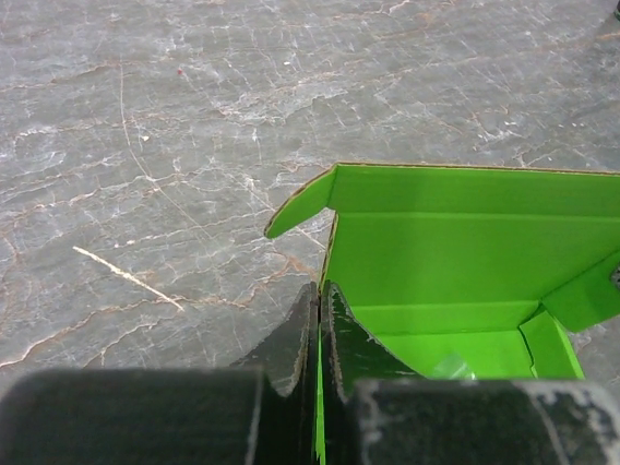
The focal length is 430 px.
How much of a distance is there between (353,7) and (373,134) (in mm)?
172

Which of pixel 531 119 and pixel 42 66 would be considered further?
pixel 531 119

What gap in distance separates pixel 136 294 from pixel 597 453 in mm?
216

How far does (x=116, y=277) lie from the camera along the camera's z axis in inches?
8.65

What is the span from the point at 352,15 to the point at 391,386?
1.360 feet

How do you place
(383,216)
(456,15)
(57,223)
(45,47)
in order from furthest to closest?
1. (456,15)
2. (45,47)
3. (57,223)
4. (383,216)

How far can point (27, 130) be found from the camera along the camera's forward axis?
270 mm

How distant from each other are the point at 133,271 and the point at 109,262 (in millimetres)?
14

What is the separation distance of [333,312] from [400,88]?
0.27 m

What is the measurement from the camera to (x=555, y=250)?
0.16m

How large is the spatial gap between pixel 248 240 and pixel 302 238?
3.1 cm

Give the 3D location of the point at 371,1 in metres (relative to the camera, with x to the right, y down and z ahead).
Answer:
(0.059, -0.220, 0.408)

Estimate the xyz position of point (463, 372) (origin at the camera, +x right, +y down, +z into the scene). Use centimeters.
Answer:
(7.5, 6.9, 20.5)

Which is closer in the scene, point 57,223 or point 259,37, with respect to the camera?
point 57,223

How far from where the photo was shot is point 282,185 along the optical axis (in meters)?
0.27

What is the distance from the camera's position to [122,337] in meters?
0.20

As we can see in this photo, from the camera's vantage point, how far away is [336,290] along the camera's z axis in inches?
5.51

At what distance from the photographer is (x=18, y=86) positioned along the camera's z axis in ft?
0.95

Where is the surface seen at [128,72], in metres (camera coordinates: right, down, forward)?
(-0.129, -0.114, 0.311)

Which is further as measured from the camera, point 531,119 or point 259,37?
point 259,37

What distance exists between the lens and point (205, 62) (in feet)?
1.07

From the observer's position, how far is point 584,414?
3.1 cm

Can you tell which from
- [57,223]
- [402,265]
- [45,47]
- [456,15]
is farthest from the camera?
[456,15]
